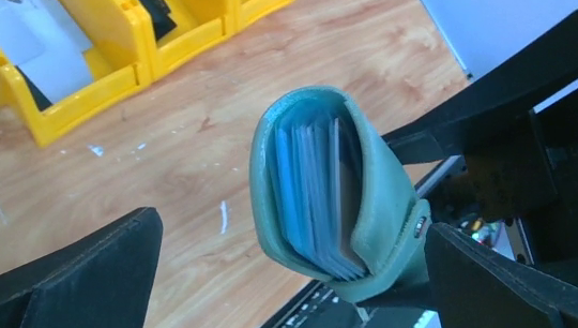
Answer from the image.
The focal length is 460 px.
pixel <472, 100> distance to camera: 19.8 cm.
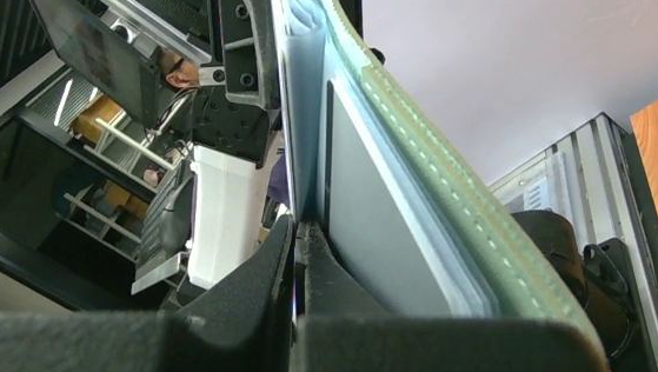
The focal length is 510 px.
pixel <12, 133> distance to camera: 441.2 cm.
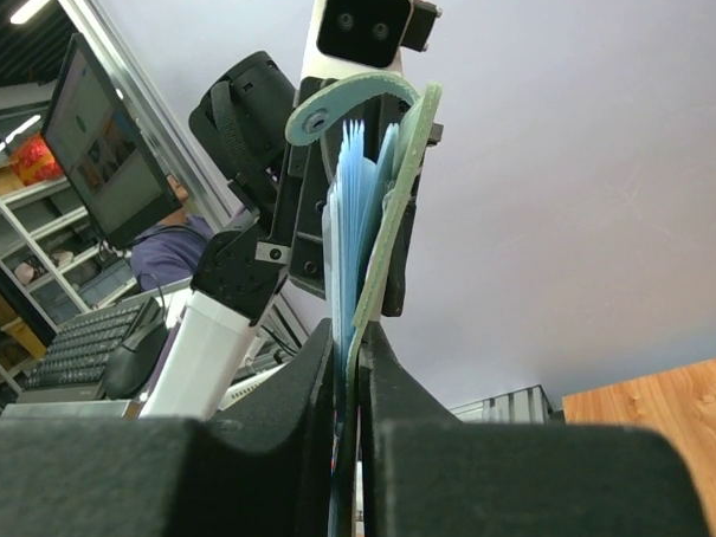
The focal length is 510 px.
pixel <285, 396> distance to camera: 8.9 cm.
